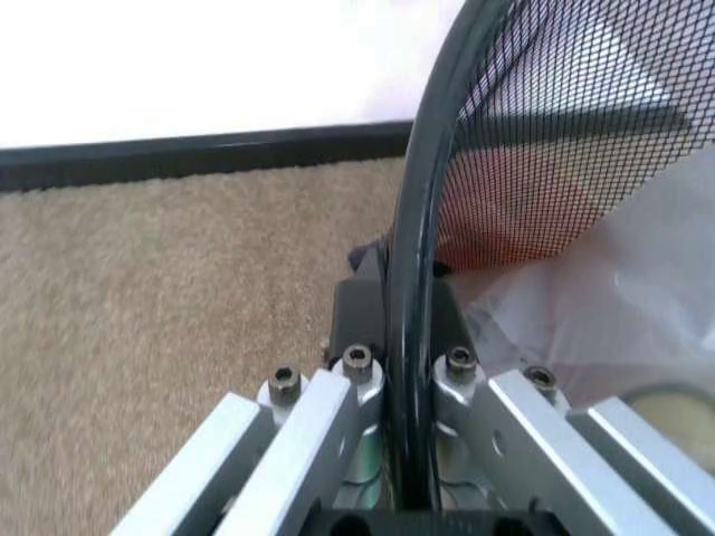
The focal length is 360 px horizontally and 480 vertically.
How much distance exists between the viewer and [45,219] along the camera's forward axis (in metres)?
0.372

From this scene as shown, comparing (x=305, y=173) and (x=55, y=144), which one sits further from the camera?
(x=305, y=173)

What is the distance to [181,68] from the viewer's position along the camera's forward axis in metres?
0.302

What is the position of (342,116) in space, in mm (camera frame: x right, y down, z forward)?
(-13, -126, 395)

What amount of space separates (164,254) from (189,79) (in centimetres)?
14.8

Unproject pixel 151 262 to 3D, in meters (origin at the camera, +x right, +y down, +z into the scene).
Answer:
(-0.216, -0.006, 0.385)

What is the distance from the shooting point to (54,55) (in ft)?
0.884

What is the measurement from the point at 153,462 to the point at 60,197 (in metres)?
0.231

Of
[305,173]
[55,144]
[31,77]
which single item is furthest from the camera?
[305,173]

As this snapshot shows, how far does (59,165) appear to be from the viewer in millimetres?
360

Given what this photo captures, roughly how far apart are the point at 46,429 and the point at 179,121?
0.804 ft

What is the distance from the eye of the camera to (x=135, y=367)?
0.359m

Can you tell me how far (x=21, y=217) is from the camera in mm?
368

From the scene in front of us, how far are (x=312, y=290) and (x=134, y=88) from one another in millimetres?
222

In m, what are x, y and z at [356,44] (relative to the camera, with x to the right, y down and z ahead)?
(0.002, -0.150, 0.319)

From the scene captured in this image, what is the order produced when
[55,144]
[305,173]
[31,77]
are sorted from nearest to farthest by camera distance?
1. [31,77]
2. [55,144]
3. [305,173]

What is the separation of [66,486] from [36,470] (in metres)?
0.027

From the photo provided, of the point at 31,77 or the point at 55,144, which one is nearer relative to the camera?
the point at 31,77

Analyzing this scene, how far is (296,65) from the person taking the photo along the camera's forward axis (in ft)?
1.069

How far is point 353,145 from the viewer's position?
0.427 meters

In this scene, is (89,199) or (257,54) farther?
(89,199)

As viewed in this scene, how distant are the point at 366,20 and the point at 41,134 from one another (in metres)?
0.303

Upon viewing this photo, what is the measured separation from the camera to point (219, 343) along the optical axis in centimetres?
38.2
